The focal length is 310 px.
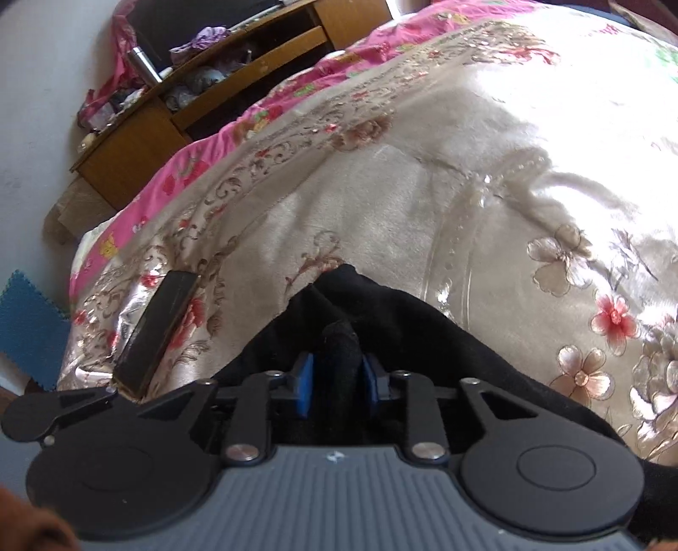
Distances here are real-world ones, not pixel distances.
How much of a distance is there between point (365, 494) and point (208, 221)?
39.5 centimetres

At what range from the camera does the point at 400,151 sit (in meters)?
0.279

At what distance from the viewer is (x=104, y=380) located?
0.965 ft

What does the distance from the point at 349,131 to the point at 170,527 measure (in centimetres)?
36.5

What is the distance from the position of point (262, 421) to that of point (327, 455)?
1.9 cm

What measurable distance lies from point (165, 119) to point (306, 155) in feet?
2.600

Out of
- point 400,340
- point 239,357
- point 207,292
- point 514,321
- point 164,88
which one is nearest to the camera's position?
point 400,340

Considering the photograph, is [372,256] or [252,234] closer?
[372,256]

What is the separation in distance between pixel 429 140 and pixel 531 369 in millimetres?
223

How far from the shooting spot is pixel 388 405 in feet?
0.292

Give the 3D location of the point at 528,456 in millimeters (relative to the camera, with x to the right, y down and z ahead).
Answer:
(39, 35, 48)

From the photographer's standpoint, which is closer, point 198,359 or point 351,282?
point 351,282

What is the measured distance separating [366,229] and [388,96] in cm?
25.4

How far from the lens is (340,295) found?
0.166m

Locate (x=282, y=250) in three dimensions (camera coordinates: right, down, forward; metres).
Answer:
(-0.046, -0.030, 0.279)

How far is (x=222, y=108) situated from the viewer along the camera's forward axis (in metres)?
0.899

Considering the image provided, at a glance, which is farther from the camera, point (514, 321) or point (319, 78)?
point (319, 78)

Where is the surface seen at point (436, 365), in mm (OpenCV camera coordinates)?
(46, 37, 135)

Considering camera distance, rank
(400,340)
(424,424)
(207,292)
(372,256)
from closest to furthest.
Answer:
(424,424)
(400,340)
(372,256)
(207,292)

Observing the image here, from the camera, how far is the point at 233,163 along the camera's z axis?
1.428 ft

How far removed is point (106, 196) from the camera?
84.3 centimetres

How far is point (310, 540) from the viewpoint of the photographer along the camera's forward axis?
0.035 meters

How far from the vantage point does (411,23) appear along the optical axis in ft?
1.831
